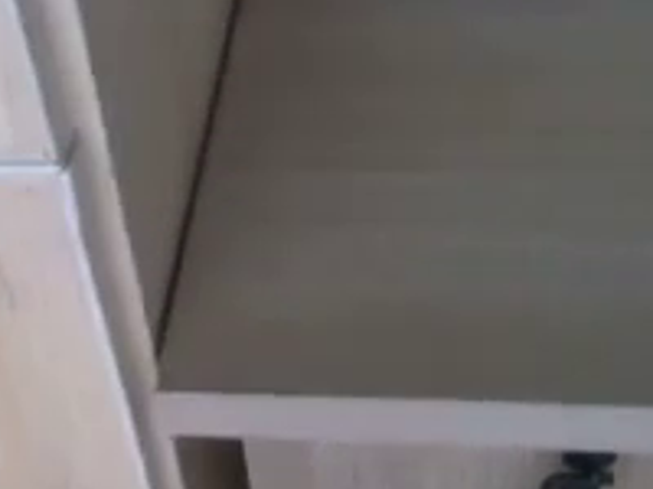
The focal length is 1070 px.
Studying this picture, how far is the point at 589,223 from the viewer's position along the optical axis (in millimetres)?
468

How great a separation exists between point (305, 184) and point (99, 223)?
0.137 meters

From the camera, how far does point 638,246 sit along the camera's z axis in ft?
1.503

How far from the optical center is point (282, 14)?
22.50 inches

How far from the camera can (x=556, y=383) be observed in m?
0.410

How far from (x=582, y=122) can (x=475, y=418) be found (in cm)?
17.2

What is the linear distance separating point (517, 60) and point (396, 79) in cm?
6.0

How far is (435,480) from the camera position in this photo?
1.480ft

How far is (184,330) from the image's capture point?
430mm

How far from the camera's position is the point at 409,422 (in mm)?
408

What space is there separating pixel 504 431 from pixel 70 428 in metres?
0.173

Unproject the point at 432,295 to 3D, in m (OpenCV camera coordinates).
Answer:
(0.043, 0.022, 0.441)

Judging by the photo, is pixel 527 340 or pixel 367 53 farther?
pixel 367 53

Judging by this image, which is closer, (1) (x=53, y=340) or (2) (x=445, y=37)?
(1) (x=53, y=340)

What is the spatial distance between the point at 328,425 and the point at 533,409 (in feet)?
0.254

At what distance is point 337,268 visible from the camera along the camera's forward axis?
452 mm

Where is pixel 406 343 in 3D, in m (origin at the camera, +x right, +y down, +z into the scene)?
(0.031, 0.040, 0.424)

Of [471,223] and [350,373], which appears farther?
[471,223]

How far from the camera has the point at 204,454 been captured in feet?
1.611

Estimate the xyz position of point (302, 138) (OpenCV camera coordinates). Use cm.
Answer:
(-1.2, -4.8, 50.7)

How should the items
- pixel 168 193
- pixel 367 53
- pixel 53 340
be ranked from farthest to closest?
1. pixel 367 53
2. pixel 168 193
3. pixel 53 340

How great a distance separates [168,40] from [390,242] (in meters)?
0.124

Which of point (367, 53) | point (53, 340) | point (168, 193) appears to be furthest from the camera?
point (367, 53)
